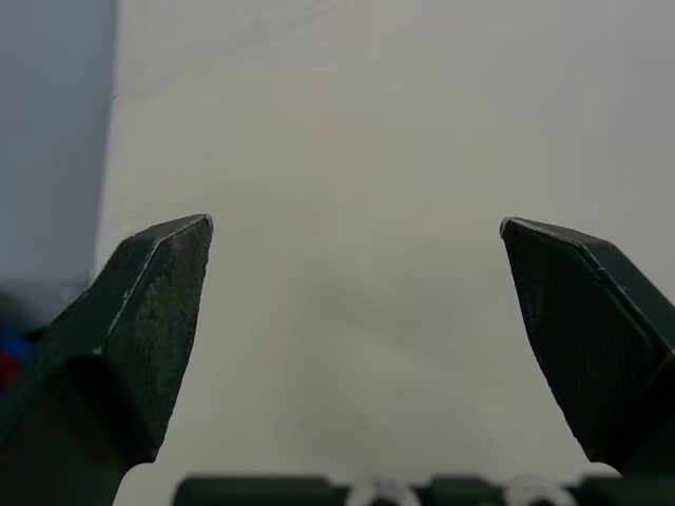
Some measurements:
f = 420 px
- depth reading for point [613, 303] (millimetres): 62
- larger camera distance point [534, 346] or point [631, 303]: point [534, 346]
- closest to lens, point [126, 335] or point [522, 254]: point [126, 335]
